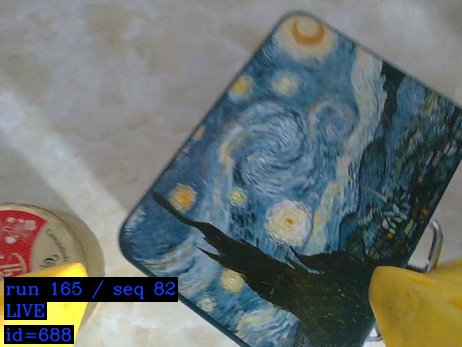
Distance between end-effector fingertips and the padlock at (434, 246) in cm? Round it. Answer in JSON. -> {"result_cm": 20}
